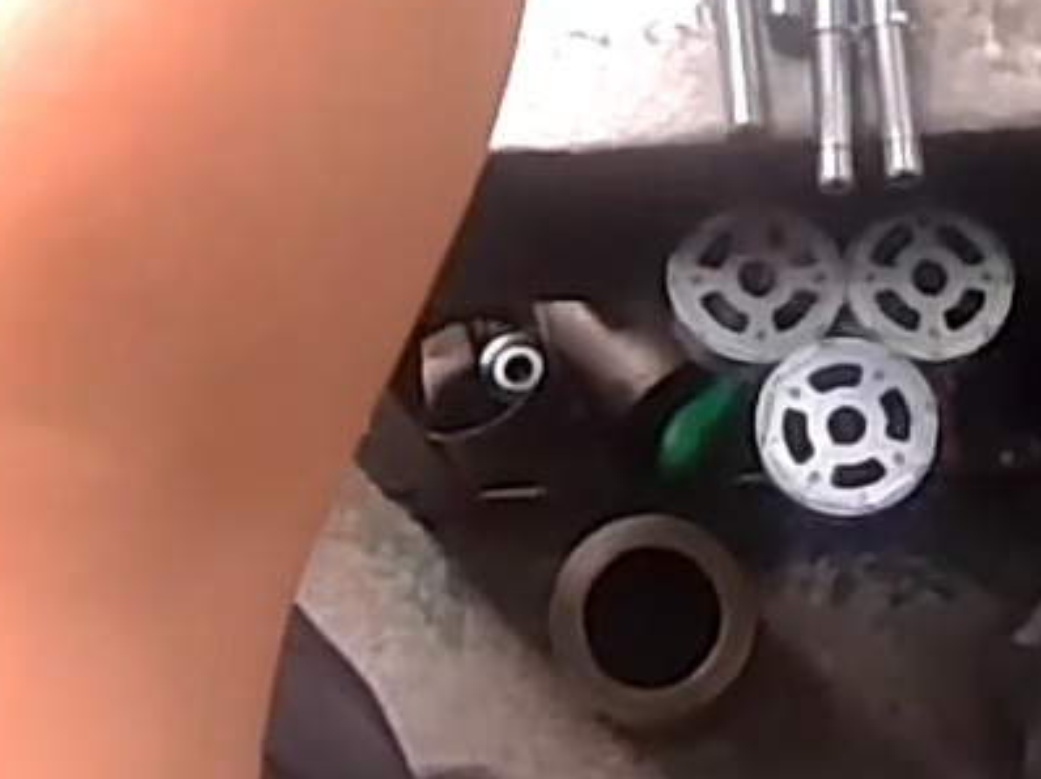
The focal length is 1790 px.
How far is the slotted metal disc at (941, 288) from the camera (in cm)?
54.7
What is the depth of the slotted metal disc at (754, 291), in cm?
53.5
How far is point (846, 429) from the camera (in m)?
0.53
